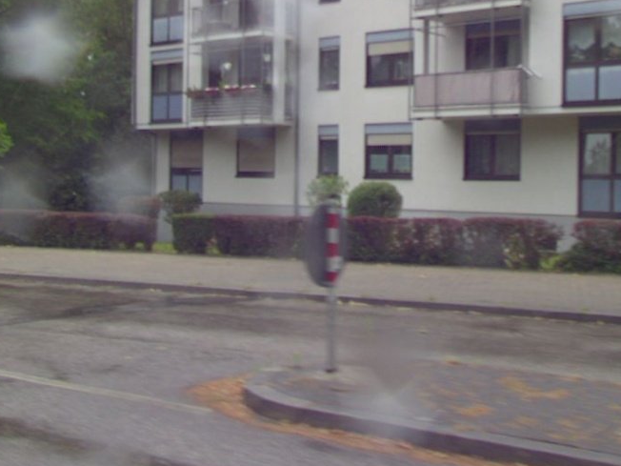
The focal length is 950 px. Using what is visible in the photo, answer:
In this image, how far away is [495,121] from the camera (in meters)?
25.8

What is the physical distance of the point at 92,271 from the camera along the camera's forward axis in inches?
658

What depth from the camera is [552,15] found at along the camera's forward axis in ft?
77.2

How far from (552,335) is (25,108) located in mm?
26017

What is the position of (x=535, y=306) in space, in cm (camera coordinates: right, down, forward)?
(273, 86, 1166)

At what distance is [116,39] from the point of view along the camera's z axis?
50138 mm

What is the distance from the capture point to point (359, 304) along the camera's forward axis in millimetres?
12552

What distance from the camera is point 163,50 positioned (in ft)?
107

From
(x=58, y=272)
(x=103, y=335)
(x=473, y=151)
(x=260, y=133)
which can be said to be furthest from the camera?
(x=260, y=133)

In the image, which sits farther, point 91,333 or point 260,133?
point 260,133

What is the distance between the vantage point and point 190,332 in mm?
20617

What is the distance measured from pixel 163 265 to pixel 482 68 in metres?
14.1

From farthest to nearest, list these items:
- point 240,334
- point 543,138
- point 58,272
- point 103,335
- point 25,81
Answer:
point 25,81
point 543,138
point 103,335
point 240,334
point 58,272

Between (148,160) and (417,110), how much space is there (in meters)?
18.3

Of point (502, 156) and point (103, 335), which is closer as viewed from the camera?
point (103, 335)

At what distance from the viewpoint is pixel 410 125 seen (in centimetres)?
2751

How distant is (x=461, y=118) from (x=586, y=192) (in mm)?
4088

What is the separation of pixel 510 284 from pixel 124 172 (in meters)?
29.4

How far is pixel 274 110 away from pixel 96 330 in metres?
10.1

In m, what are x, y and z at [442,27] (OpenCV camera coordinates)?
(3.75, -5.67, 26.70)

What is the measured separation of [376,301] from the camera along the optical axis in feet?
41.3

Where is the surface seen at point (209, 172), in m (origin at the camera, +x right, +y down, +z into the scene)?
(-3.52, -2.06, 32.84)

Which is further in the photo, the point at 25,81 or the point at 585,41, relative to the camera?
the point at 25,81
